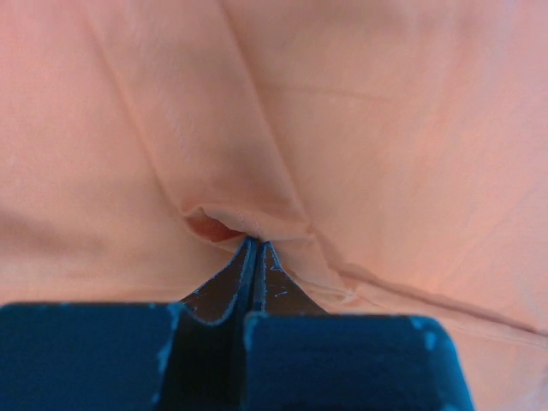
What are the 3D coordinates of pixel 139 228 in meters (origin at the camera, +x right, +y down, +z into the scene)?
(-0.060, 0.009, 0.149)

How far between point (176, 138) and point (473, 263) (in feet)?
0.72

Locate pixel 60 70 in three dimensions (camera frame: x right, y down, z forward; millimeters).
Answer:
(-75, -48, 117)

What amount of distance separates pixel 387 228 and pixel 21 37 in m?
0.19

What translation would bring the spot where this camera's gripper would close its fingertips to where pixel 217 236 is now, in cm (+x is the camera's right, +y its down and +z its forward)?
(-2.1, -0.4, 1.3)

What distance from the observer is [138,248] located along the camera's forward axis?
153 millimetres

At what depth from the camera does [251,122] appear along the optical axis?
144 mm

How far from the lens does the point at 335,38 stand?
0.14m

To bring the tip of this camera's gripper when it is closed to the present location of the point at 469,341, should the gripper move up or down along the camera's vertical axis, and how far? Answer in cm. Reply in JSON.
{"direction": "down", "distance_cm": 9.5}

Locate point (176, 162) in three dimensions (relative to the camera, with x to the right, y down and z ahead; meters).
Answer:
(-0.041, -0.019, 0.143)

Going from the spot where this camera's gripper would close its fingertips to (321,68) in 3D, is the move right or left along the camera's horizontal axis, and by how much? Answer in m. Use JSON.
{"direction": "right", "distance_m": 0.027}

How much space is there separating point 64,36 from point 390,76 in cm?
13.4

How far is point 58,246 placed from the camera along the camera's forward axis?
0.460 ft

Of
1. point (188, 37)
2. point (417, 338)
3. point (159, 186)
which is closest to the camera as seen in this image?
point (417, 338)

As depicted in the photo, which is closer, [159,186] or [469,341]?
[159,186]

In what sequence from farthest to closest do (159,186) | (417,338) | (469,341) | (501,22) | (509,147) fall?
(469,341) → (509,147) → (501,22) → (159,186) → (417,338)

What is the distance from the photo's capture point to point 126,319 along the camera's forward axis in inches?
1.30

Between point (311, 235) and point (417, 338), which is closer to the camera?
point (417, 338)

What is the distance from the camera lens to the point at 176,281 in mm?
166

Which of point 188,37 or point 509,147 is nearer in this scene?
point 188,37

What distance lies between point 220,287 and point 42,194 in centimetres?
8.9

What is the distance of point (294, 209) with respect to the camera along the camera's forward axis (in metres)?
0.17

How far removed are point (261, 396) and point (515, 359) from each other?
40.3cm

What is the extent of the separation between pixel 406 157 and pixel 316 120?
59 mm

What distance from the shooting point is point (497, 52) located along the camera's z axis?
0.17 metres

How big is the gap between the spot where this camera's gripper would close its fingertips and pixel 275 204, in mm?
25

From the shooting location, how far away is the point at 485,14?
0.16 metres
